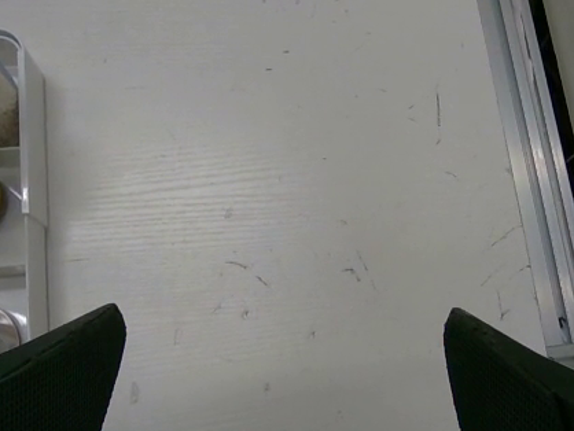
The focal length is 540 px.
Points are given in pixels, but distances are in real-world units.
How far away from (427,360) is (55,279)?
0.276 meters

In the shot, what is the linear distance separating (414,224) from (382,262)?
4.1cm

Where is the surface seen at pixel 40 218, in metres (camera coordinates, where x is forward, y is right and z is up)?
(0.375, -0.169, -0.003)

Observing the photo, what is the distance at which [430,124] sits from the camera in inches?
17.40

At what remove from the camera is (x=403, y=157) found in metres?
0.432

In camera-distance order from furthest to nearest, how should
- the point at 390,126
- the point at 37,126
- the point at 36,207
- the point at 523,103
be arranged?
the point at 523,103 > the point at 390,126 > the point at 37,126 > the point at 36,207

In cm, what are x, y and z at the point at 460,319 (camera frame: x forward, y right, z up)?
(13.6, 4.5, -2.7)

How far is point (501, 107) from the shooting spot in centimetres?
46.5

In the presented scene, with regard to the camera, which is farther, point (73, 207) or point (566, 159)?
point (566, 159)

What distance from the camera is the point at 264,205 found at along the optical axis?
0.411 meters

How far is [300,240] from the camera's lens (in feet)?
1.331

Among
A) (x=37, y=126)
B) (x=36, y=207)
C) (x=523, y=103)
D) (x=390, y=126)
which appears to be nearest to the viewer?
(x=36, y=207)

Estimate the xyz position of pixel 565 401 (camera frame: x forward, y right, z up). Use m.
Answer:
(0.081, 0.044, -0.029)

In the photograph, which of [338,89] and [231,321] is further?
[338,89]

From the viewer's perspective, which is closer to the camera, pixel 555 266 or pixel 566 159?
pixel 555 266

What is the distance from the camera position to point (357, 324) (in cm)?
39.2

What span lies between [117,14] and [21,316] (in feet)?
0.800

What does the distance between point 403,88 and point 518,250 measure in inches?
6.34

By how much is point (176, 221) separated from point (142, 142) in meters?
0.068

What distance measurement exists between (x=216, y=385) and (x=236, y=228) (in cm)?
11.5

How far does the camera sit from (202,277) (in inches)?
15.43

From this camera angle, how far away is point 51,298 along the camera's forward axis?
378 mm

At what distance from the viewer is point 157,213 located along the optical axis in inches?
15.81
